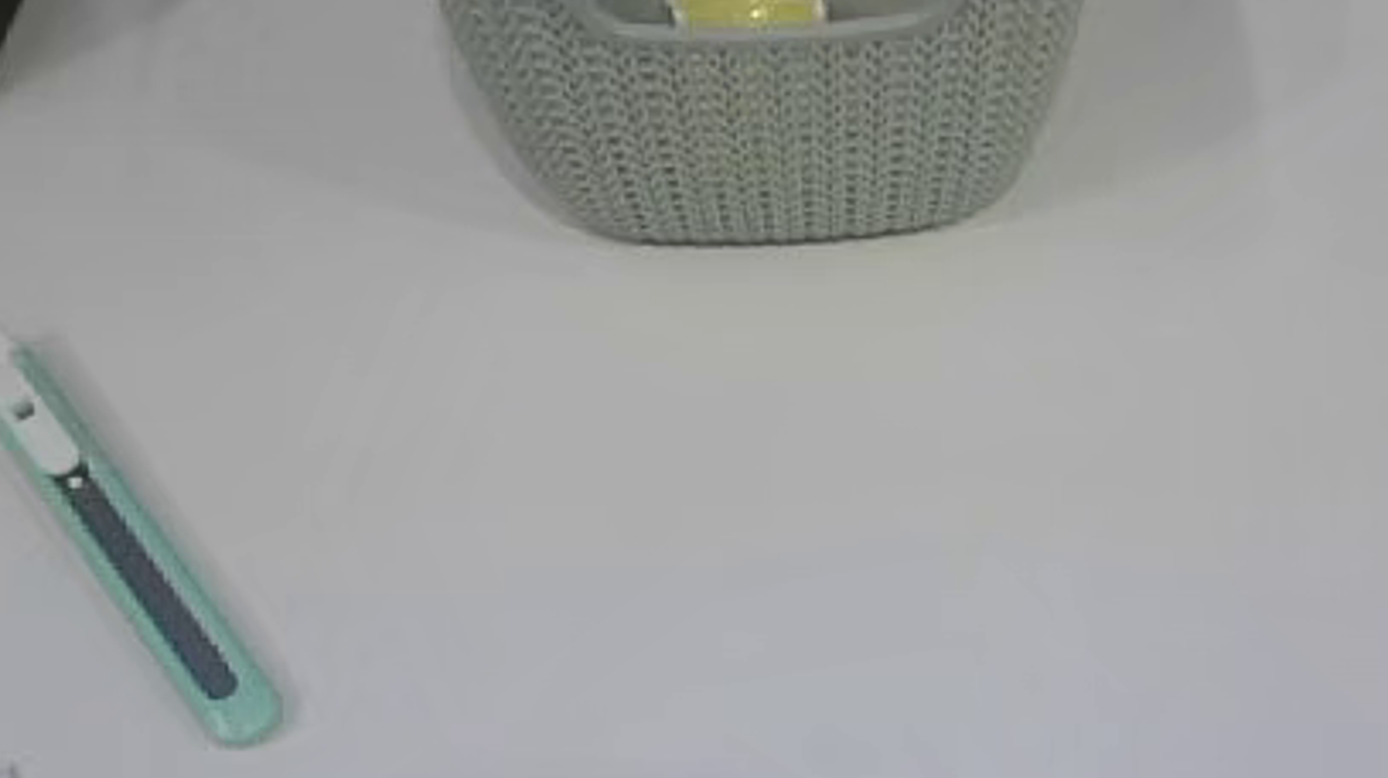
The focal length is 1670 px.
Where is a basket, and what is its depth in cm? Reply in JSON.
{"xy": [884, 121], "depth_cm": 37.0}
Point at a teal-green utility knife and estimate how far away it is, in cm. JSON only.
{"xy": [148, 581], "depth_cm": 35.2}
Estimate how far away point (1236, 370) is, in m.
0.399
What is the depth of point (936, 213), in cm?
41.3
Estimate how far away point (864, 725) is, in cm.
34.8
